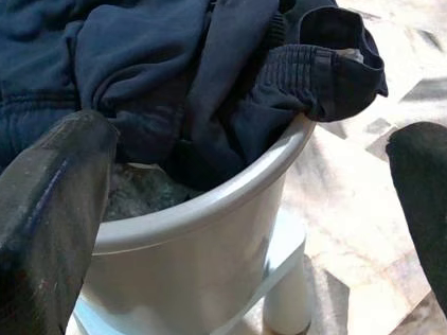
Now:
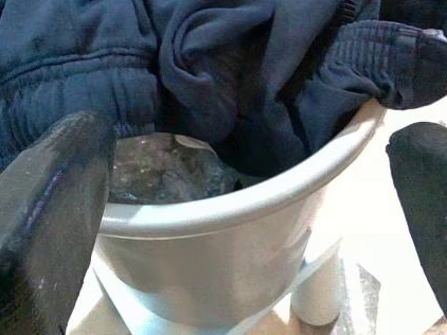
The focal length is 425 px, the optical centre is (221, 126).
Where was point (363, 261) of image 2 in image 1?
[329, 266]
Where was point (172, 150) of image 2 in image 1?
[123, 171]
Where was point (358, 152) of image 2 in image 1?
[291, 160]
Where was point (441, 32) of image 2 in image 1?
[358, 51]
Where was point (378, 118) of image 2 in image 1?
[307, 130]
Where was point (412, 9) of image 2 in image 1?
[330, 32]
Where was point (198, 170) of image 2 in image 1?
[149, 188]
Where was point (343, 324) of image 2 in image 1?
[315, 332]
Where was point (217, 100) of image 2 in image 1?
[157, 123]
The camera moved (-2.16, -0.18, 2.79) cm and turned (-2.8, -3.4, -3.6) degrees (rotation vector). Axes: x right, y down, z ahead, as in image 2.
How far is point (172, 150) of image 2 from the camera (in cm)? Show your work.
In image 1: (123, 171)
Lens distortion: small
With the camera's turn undone = (123, 171) rotated by (2.8, 3.4, 3.6) degrees = (148, 144)
Disparity in x = 148 − 172 = -24 px
Pixels from centre = 148 − 221 = -73 px
Depth = (focal length × move right − pixels from centre × move ahead) ÷ disparity = (425 × (-2.16) − (-73) × 2.79) ÷ (-24) = (-918 − (-203.67)) ÷ (-24) = -714.33 ÷ (-24) = 29.8 cm
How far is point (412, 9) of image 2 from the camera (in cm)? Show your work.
In image 1: (330, 32)
Lens distortion: small
With the camera's turn undone = (330, 32) rotated by (2.8, 3.4, 3.6) degrees = (365, 16)
Disparity in x = 365 − 412 = -47 px
Pixels from centre = 365 − 221 = 144 px
Depth = (focal length × move right − pixels from centre × move ahead) ÷ disparity = (425 × (-2.16) − 144 × 2.79) ÷ (-47) = (-918 − 401.76) ÷ (-47) = -1319.76 ÷ (-47) = 28.1 cm
